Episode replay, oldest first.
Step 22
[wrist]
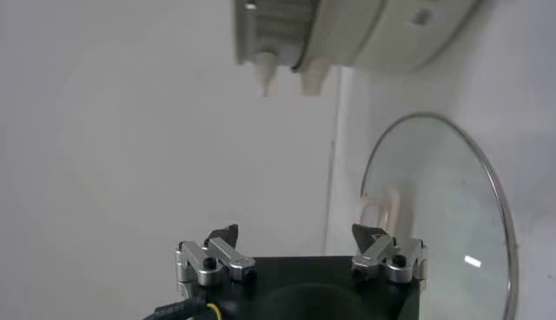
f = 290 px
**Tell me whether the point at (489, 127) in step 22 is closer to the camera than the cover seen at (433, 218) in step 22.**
yes

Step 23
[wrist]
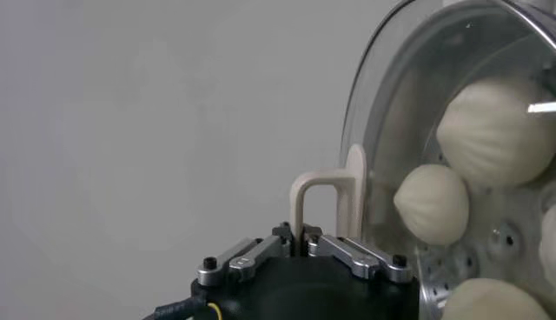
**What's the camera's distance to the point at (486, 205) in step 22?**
24.4 cm

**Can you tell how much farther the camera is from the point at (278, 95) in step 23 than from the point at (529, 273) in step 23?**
30.8 cm

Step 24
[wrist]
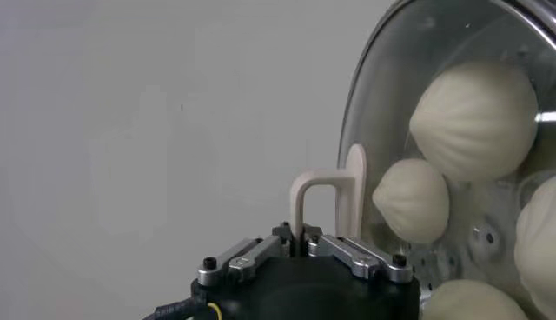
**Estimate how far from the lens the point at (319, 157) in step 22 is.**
68.3 cm

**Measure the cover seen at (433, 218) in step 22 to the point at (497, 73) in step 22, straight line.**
15.2 cm

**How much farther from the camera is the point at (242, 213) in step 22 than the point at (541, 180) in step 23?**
49.1 cm

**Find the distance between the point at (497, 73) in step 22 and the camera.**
23.7 cm

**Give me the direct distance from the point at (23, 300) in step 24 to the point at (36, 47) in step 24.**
46.3 cm

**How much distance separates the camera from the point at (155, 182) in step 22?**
64.5 cm

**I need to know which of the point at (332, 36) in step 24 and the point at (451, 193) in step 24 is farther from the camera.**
the point at (332, 36) in step 24

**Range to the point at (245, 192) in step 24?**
50.5 cm

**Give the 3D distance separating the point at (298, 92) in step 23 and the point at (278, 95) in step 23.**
3.6 cm

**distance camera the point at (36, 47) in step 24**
49.1 cm

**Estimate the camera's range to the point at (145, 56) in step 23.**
50.6 cm

